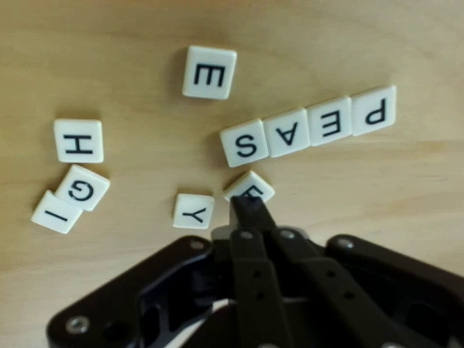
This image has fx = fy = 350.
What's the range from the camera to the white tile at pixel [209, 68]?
About 13.5 cm.
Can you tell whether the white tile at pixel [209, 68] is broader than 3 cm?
Nope.
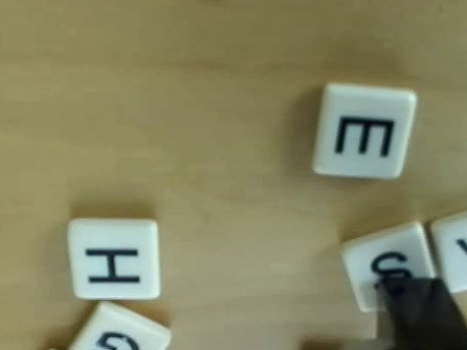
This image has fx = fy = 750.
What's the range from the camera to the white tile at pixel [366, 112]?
About 14.8 cm.
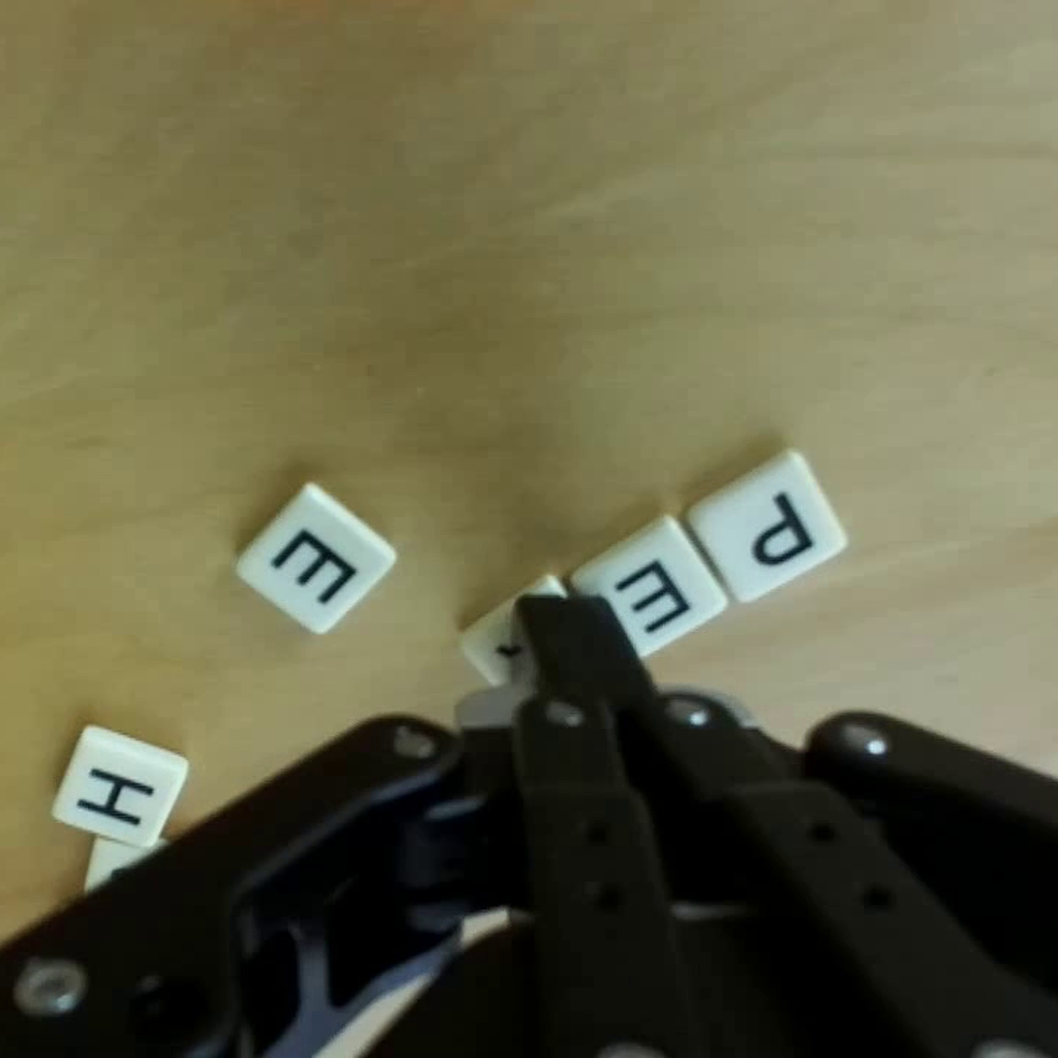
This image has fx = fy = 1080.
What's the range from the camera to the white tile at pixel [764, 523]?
About 16.6 cm.
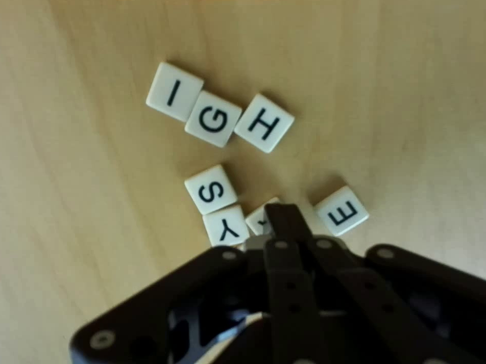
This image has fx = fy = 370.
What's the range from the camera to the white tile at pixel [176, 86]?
About 15.1 cm.
